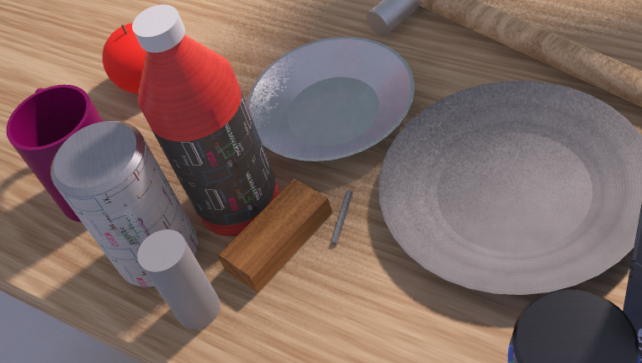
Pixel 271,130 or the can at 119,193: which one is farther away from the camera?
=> Looks like pixel 271,130.
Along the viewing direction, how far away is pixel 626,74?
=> About 0.614 meters from the camera.
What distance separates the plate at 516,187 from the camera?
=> I'd estimate 0.595 meters.
